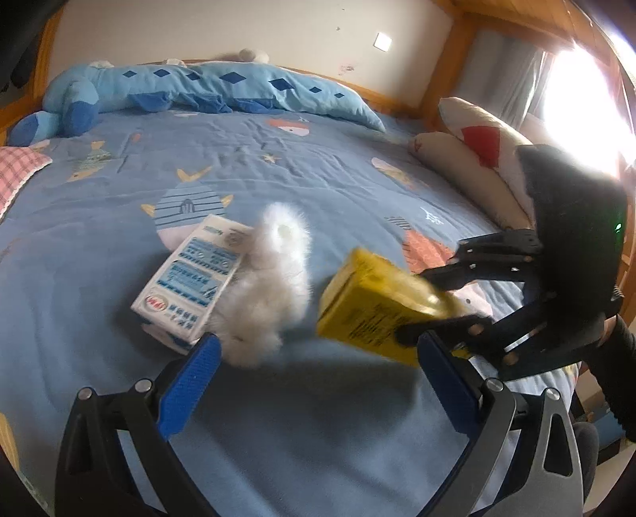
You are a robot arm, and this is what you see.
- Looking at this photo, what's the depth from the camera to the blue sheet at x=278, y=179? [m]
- 0.376 m
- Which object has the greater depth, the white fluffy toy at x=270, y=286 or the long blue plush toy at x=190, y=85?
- the long blue plush toy
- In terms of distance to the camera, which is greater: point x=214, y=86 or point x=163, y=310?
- point x=214, y=86
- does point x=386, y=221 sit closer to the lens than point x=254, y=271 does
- nope
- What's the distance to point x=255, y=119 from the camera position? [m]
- 0.612 m
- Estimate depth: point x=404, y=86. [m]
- 1.046 m
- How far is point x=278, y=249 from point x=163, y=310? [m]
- 0.088 m
